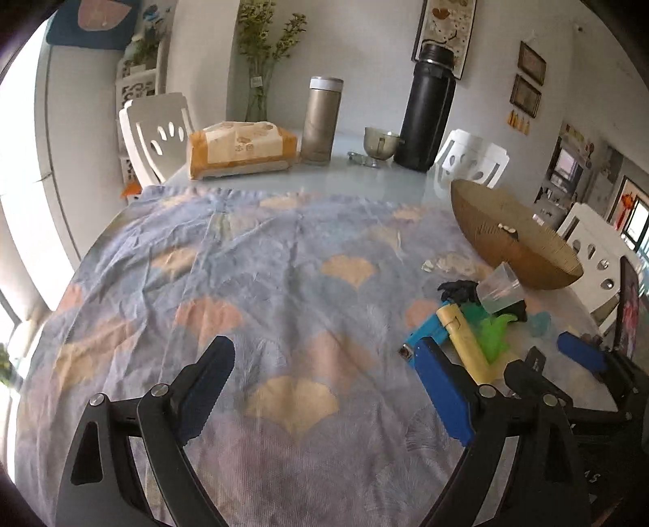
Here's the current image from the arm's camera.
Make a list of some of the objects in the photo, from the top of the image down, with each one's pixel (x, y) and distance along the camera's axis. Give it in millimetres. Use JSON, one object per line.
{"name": "black thermos", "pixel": [432, 93], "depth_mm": 466}
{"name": "beige tumbler", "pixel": [325, 96], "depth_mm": 402}
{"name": "white plastic chair", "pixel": [156, 129], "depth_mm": 455}
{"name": "metal cup", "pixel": [379, 144], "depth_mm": 588}
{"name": "white plastic chair", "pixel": [464, 155], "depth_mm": 784}
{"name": "brown woven basket", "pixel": [500, 228], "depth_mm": 224}
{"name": "clear plastic cup", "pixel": [502, 289], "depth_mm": 171}
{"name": "yellow cylindrical tube", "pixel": [450, 315], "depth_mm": 179}
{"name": "blue plastic tool", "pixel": [433, 328], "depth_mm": 183}
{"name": "green plastic toy", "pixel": [491, 335], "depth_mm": 169}

